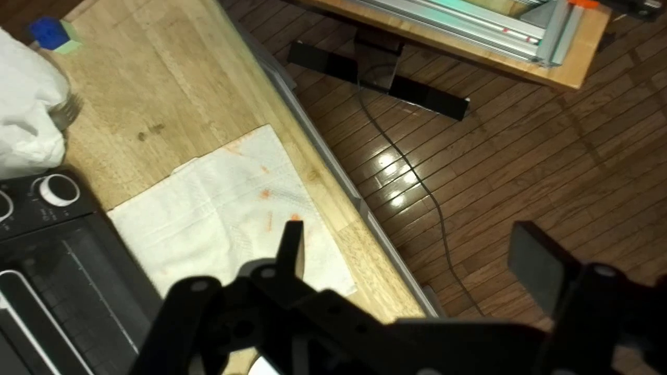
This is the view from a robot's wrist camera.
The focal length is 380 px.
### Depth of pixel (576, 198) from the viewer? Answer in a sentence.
The camera is separated from pixel (576, 198) by 1383 mm.

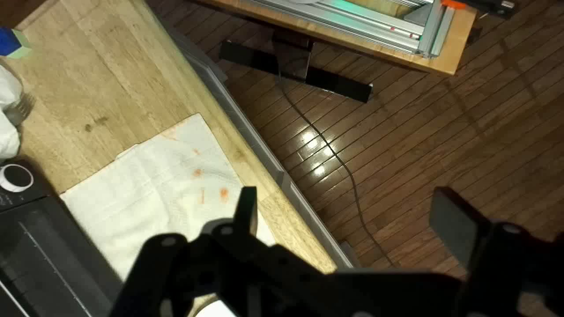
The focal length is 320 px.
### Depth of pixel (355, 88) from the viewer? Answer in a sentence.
The camera is separated from pixel (355, 88) by 1312 mm.

